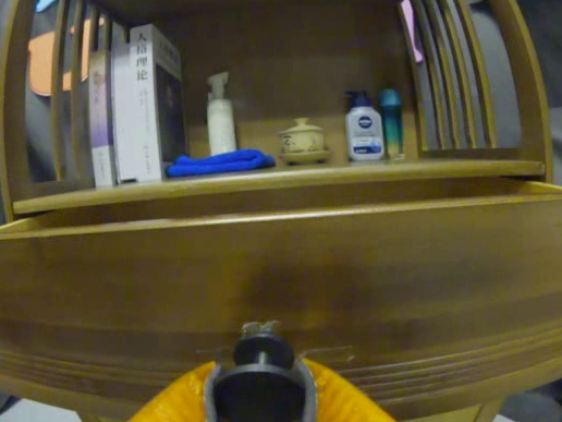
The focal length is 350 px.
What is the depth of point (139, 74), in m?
0.42
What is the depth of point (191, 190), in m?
0.26
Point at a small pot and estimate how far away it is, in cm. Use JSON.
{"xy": [302, 139], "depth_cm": 50.7}
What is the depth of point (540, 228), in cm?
13.0
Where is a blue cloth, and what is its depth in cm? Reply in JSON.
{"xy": [248, 158], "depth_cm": 45.5}
